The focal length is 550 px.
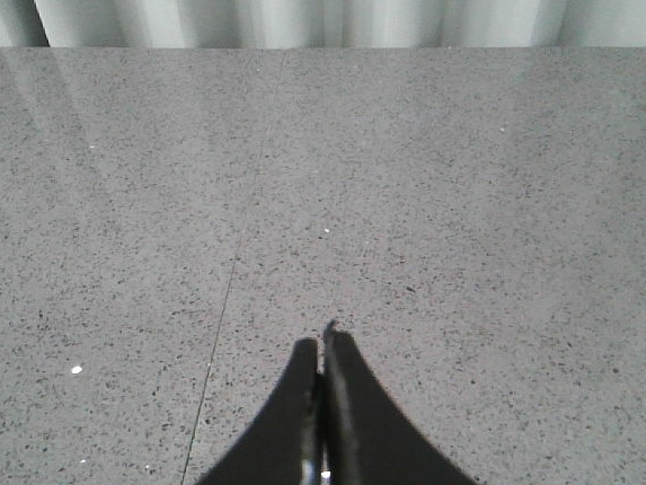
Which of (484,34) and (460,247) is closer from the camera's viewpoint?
(460,247)

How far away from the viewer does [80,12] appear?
635 mm

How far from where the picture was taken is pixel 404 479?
0.219ft

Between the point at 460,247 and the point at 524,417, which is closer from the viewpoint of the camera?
the point at 524,417

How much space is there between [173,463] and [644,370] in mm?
269

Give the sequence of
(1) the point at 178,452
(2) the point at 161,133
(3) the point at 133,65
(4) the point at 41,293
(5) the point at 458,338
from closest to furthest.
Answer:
1. (1) the point at 178,452
2. (5) the point at 458,338
3. (4) the point at 41,293
4. (2) the point at 161,133
5. (3) the point at 133,65

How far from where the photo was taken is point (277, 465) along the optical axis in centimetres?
7.1

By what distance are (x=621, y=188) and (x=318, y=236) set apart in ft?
0.802

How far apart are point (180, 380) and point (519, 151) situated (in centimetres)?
33.7

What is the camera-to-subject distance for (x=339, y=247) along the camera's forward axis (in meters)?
0.403

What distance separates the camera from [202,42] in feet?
2.120

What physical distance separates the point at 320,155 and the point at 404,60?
0.197 m

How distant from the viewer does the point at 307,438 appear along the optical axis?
7.9 cm

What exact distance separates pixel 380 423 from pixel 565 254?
35.5cm

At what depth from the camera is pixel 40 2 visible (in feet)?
2.031

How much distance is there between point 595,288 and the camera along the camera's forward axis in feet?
1.225

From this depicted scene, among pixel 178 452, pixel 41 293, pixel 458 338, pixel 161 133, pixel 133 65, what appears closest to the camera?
pixel 178 452

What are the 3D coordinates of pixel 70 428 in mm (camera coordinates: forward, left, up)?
(308, 138, -101)

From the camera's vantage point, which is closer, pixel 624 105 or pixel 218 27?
pixel 624 105

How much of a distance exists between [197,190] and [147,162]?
6.3 centimetres

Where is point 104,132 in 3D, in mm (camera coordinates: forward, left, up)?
(516, 205, 103)

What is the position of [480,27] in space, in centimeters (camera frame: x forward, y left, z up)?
(63.0, -17.9, 24.4)

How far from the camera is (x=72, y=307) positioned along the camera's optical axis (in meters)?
0.368
